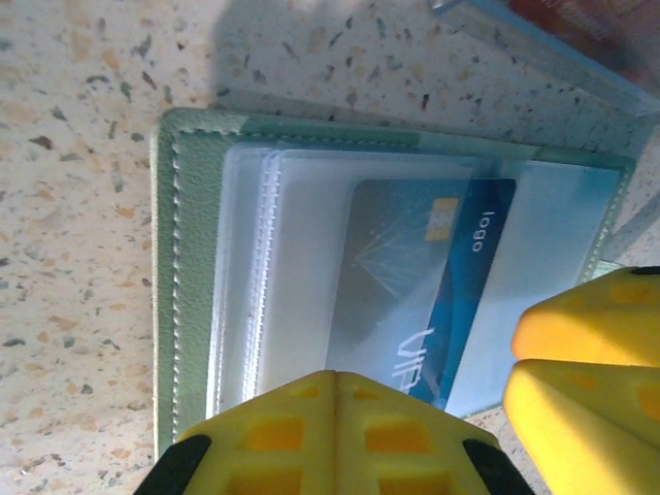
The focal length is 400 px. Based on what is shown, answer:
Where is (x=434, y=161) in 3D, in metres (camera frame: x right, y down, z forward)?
(0.024, -0.020, 0.092)

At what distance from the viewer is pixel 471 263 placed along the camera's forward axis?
112 millimetres

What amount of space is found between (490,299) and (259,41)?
0.321 ft

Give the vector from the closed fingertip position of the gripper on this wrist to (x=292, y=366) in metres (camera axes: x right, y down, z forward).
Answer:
(-0.010, -0.006, 0.001)

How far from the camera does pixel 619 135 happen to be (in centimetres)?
13.9

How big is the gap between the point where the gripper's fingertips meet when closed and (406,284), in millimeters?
32

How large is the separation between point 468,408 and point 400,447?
88 millimetres

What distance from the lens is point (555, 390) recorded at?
0.080 metres

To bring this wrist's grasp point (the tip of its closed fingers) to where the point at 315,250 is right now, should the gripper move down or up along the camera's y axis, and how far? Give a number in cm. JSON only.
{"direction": "up", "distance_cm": 3.4}

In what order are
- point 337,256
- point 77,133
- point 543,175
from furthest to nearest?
point 543,175 → point 337,256 → point 77,133

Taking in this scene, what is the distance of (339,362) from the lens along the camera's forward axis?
0.335 feet

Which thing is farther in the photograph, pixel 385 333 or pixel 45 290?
pixel 385 333

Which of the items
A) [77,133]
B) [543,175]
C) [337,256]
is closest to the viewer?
[77,133]

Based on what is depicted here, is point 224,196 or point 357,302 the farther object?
point 357,302

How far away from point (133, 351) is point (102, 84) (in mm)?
52

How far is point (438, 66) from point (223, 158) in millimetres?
55

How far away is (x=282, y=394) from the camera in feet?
0.257

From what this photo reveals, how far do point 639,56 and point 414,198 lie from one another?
7.9 centimetres

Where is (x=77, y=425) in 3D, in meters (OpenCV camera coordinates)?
(-0.053, 0.038, 0.083)

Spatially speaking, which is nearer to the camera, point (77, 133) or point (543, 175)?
point (77, 133)

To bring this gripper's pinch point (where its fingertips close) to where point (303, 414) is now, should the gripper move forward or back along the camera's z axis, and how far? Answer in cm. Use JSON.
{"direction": "back", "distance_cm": 2.1}

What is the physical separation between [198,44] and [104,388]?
0.230 feet

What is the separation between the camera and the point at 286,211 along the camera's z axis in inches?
3.05

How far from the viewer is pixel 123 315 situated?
0.079 meters

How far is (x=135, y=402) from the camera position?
0.289 ft

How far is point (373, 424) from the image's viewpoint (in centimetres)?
7.0

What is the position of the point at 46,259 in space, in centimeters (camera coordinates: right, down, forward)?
(-4.9, 0.2, 6.9)
